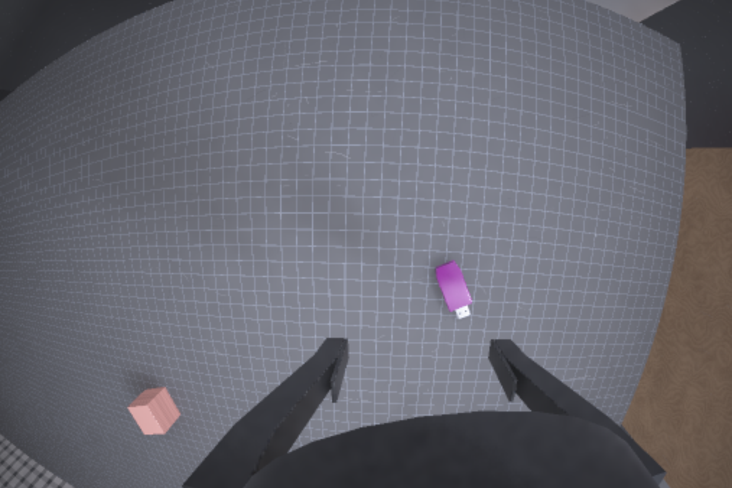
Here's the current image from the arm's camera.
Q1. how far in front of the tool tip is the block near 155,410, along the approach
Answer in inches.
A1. 1.5in

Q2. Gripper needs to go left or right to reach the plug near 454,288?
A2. right

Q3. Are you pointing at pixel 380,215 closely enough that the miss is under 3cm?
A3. no

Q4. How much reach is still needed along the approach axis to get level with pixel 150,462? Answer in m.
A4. 0.060m

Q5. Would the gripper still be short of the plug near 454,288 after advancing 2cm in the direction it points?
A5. yes

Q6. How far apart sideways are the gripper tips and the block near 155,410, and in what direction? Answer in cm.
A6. left by 20.0cm

